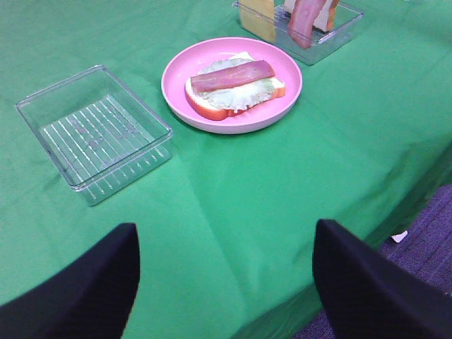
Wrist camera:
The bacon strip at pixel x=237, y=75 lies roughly forty-three centimetres from the fingertips.
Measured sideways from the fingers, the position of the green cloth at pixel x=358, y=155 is eighteen centimetres right.
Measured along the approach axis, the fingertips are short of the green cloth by thirty-two centimetres.
